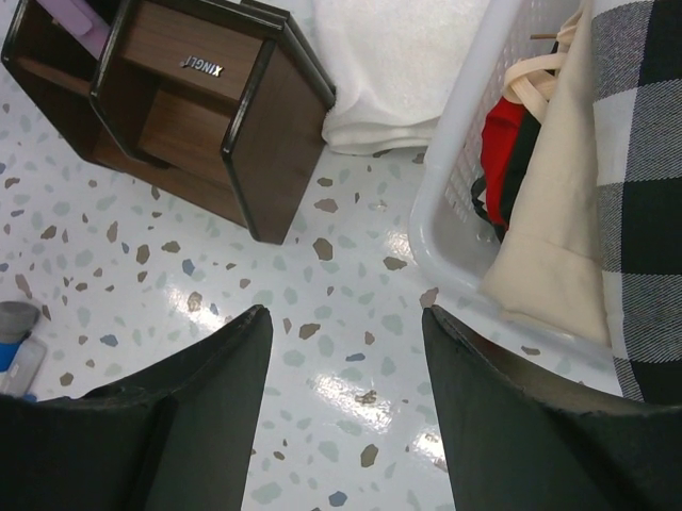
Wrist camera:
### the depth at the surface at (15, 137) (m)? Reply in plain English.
Somewhere near 0.433 m.

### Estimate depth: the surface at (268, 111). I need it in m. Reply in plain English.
About 0.258 m.

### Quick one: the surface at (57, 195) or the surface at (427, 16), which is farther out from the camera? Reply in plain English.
The surface at (57, 195), by depth.

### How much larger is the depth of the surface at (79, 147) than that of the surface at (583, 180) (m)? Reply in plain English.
The surface at (79, 147) sits 0.140 m further back.

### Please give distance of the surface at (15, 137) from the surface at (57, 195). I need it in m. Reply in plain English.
It's about 0.084 m.

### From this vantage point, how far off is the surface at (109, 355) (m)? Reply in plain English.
0.397 m, roughly.

